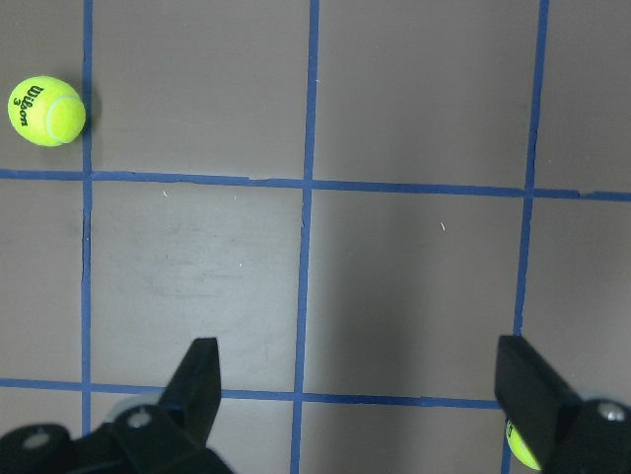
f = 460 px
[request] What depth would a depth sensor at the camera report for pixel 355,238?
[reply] 20 inches
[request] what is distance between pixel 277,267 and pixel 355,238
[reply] 4 inches
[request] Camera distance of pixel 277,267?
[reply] 20 inches
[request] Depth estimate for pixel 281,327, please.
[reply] 20 inches
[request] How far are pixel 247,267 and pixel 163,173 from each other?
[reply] 5 inches
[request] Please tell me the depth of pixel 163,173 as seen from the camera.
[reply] 19 inches
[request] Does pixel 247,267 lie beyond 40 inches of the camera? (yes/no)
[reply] no
